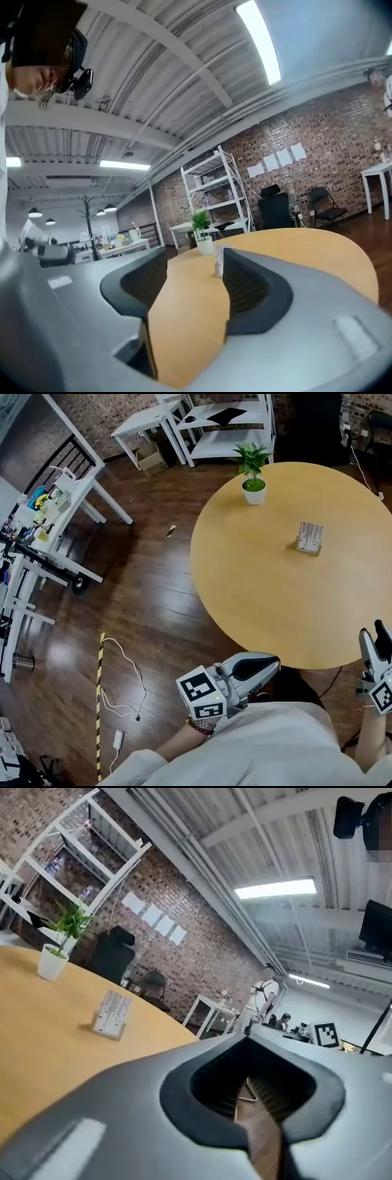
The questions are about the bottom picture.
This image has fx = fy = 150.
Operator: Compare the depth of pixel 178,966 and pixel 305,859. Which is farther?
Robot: pixel 178,966
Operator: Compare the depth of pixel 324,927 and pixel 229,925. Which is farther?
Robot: pixel 229,925
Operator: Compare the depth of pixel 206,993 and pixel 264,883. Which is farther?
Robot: pixel 206,993
